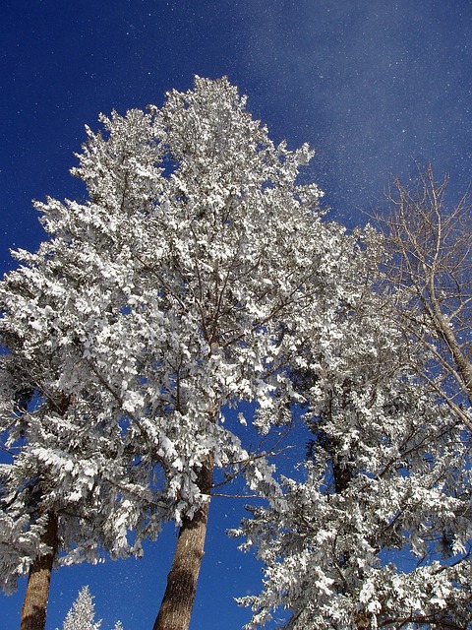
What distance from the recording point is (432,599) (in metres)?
7.10

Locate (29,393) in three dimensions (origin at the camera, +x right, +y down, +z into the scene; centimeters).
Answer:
(-494, 188, 1066)

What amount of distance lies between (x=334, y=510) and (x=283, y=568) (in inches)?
60.4

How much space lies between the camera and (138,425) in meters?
6.54

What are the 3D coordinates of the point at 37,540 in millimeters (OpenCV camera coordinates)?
(-3751, 4272, 8414)

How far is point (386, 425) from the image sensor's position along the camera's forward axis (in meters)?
9.64

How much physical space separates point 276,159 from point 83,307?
906 centimetres

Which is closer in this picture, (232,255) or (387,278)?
(232,255)

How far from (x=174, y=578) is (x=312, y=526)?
3.59 meters

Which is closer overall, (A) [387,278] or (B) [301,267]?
(B) [301,267]

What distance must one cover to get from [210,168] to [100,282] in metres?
3.51

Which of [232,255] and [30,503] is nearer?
[232,255]

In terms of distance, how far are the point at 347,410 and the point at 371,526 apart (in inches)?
104

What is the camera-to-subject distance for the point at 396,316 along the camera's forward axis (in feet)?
32.6

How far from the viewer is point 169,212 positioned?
7.46 m

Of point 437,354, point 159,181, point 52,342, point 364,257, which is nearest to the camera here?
point 52,342

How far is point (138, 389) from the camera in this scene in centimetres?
667

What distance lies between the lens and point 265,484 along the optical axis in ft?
24.2

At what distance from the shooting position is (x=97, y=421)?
719 cm

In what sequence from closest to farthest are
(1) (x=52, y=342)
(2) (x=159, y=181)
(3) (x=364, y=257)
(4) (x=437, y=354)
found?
1. (1) (x=52, y=342)
2. (4) (x=437, y=354)
3. (2) (x=159, y=181)
4. (3) (x=364, y=257)

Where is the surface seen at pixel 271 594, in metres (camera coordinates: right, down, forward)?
(0.61, 4.75, 7.58)

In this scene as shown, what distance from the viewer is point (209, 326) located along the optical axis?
8195 millimetres

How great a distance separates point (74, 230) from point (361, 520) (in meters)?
8.94
